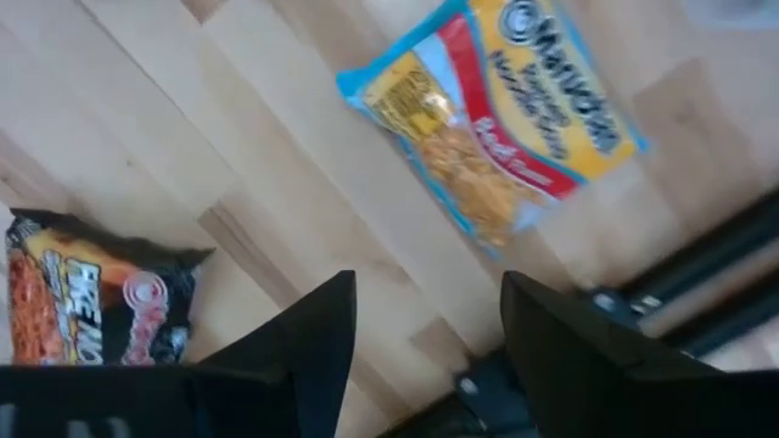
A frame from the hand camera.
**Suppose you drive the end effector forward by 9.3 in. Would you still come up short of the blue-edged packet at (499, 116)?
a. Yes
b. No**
b. No

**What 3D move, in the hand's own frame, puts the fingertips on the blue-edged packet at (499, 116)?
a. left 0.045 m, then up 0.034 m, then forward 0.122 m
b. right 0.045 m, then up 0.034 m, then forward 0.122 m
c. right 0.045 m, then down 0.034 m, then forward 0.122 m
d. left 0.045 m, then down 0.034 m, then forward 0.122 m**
b. right 0.045 m, then up 0.034 m, then forward 0.122 m

